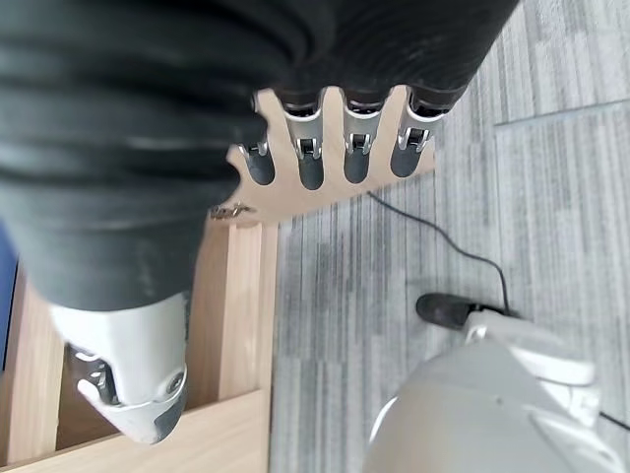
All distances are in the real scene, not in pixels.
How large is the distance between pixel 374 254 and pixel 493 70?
45.1cm

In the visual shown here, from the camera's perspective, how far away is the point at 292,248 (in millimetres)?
812

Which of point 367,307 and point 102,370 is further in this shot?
point 367,307

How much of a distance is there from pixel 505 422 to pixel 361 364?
546mm

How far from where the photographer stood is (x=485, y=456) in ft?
0.448

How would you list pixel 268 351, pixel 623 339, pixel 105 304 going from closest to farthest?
pixel 105 304, pixel 623 339, pixel 268 351

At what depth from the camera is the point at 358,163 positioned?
179mm

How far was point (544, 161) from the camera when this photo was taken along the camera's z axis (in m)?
0.581

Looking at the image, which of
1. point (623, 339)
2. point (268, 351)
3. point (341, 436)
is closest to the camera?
point (623, 339)

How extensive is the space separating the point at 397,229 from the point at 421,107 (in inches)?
23.42

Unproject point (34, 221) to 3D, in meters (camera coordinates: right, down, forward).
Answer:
(-0.033, -0.004, 0.038)

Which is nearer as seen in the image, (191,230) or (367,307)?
(191,230)

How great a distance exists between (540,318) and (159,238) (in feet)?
2.231

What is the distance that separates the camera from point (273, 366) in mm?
784

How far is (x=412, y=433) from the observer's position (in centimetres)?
15.3

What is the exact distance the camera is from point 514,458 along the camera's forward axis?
13.7 cm

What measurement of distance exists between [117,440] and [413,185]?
2.275ft

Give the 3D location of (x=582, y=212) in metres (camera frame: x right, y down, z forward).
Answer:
(0.493, -0.071, 0.545)

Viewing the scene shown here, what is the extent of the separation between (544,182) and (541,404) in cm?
55.4

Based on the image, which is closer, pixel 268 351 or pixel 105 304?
pixel 105 304

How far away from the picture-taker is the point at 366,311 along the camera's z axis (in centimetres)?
69.3

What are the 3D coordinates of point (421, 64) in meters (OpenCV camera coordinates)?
(0.024, -0.038, 0.063)

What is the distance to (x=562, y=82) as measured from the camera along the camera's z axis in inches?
22.99
